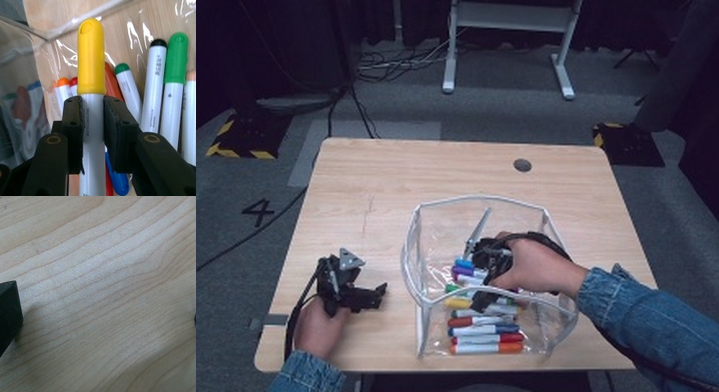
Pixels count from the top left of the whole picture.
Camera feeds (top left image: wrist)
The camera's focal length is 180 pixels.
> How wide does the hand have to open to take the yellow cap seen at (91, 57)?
Maybe 19 mm.
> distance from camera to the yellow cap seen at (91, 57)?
It's about 120 mm away.
